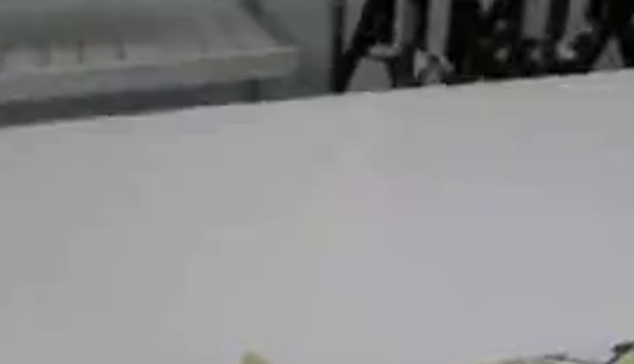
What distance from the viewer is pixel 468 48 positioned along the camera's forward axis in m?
1.227

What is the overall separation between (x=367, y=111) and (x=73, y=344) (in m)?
0.386

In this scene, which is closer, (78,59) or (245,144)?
(245,144)

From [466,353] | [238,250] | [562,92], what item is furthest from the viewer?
[562,92]

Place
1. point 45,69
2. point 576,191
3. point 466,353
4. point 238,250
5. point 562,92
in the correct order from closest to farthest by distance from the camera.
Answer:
point 466,353 → point 238,250 → point 576,191 → point 562,92 → point 45,69

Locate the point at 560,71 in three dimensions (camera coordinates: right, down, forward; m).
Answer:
(0.413, -0.188, 1.457)

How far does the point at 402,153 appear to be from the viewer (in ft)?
1.894

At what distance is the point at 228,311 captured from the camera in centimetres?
37.2

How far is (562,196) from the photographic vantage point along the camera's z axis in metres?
0.514

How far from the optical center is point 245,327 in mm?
359

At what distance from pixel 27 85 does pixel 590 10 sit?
107.1 centimetres

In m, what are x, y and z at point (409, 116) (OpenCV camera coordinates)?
(0.072, -0.052, 0.658)

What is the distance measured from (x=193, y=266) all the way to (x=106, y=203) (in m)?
0.108

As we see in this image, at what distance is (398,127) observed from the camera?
2.076ft

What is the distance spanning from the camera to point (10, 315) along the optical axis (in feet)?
1.174

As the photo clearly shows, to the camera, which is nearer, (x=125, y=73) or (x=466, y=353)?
(x=466, y=353)

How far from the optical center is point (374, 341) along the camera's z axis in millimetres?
354

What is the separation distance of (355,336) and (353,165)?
0.709 ft

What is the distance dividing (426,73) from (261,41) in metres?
0.265

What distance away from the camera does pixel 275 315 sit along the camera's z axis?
0.369 meters

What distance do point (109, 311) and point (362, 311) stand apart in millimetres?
123

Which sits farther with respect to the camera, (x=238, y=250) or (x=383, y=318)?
(x=238, y=250)

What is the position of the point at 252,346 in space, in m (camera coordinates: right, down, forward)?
(-0.029, 0.074, 0.345)
